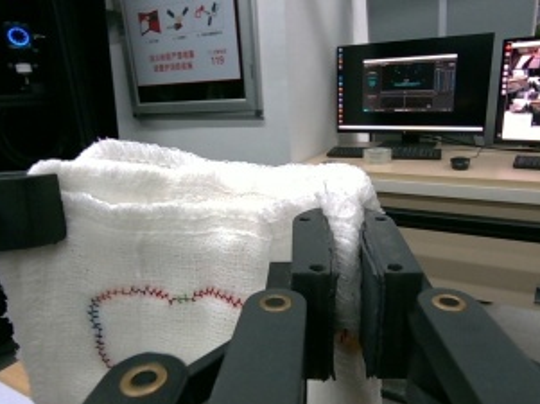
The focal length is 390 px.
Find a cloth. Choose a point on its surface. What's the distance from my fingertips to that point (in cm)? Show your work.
Where the fingertips would meet: pixel (336, 238), depth ≈ 11.2 cm
Cloth: pixel (139, 288), depth ≈ 12.9 cm
Ahead = object depth - fingertip depth = 12.9 - 11.2 = 1.7 cm
Right of the fingertips ≈ -6.4 cm
Down from the fingertips ≈ 1.8 cm
Straight-line distance = sqrt(ahead^2 + right^2 + down^2) = sqrt(1.7^2 + (-6.4)^2 + 1.8^2) = 6.9 cm
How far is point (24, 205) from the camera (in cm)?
12.4
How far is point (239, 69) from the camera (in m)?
1.36
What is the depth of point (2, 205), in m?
0.12
